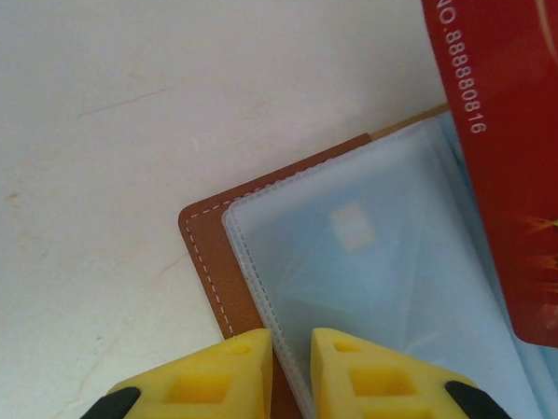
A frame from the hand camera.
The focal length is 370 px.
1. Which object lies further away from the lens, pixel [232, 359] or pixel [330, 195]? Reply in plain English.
Pixel [330, 195] lies farther out.
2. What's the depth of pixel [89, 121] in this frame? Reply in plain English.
Maybe 10.1cm.
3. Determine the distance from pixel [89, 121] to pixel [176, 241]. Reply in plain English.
roughly 4.1cm
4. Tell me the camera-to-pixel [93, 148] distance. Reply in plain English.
Approximately 10.1cm.
